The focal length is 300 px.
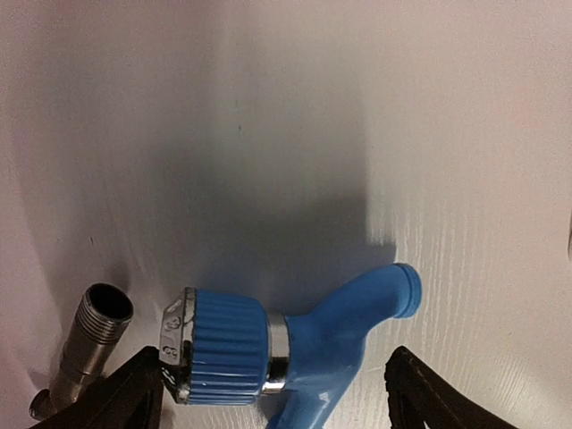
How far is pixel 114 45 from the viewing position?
83 millimetres

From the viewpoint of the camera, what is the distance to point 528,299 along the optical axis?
12.6 cm

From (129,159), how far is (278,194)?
5.2cm

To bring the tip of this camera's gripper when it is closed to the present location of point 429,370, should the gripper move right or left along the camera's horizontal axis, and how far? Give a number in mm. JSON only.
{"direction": "right", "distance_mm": 44}

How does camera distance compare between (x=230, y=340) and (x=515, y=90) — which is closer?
(x=230, y=340)

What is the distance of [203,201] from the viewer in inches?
3.86

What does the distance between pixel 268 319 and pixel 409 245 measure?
6.0 cm

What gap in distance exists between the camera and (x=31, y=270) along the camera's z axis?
0.10 m

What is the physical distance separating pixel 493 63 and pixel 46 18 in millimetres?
179

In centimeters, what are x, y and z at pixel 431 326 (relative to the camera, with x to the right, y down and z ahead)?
(7.0, 5.4, 12.0)

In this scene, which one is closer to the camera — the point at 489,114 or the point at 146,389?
the point at 146,389

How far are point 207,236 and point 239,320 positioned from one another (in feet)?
0.10

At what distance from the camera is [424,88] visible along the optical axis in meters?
0.10

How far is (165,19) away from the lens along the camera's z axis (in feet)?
0.27

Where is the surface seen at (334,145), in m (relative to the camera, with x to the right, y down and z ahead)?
(0.018, -0.021, 0.097)

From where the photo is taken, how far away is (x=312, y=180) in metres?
0.10

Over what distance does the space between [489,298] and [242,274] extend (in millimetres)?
119

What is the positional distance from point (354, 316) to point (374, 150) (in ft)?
0.18

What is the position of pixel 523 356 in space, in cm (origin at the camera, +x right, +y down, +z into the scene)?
(16.0, 9.6, 13.8)

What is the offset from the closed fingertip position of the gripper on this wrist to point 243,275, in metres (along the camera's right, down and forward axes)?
(-0.013, -0.028, 0.011)

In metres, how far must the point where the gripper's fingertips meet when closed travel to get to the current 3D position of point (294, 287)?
0.03

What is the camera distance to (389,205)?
10.4cm

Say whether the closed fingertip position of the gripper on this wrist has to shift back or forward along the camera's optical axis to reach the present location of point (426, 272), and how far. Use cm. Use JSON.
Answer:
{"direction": "forward", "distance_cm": 1.9}

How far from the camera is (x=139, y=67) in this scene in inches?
3.37

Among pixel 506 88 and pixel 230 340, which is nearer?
pixel 230 340
